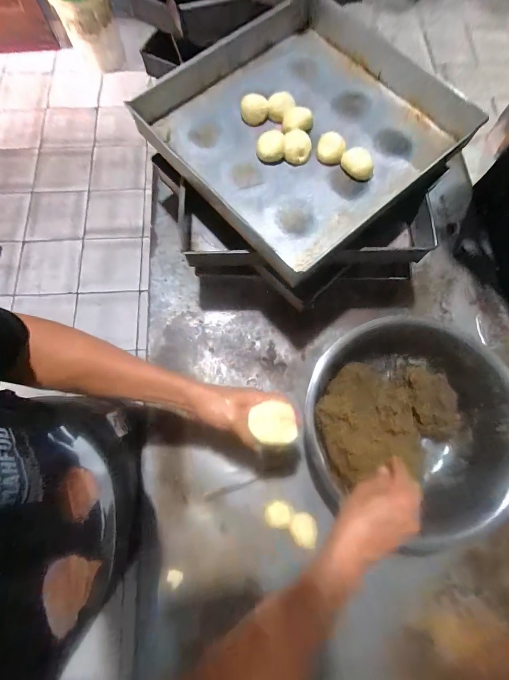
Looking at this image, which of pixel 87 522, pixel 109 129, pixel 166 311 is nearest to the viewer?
pixel 87 522

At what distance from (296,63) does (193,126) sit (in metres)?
0.262

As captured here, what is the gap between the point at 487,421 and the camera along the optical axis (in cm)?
54.1

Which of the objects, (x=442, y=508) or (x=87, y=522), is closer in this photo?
(x=87, y=522)

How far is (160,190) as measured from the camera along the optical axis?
749mm

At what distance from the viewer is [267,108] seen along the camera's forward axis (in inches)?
23.10

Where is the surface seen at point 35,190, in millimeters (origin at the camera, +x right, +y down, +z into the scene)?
(-1215, -824, 1677)

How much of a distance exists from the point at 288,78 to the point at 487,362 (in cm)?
68.5

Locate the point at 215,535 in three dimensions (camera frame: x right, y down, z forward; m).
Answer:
(-0.074, 0.377, 0.583)

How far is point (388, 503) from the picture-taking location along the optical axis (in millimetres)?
356

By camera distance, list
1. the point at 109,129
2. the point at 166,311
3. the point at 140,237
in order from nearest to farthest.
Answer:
the point at 166,311 < the point at 140,237 < the point at 109,129

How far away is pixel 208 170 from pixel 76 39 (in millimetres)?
1824

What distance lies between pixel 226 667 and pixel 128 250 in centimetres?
165.0

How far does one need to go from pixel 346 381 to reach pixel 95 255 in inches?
60.12

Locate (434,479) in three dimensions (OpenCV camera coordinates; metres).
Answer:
(0.346, 0.268, 0.581)

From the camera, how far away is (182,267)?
2.269 feet

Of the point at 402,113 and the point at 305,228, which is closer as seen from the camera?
the point at 305,228

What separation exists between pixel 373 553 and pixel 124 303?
57.77 inches

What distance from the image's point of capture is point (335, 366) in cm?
60.1

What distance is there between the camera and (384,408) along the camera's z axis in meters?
0.506

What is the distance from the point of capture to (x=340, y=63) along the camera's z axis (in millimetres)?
632

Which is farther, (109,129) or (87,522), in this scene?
(109,129)

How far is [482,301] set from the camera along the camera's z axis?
27.66 inches
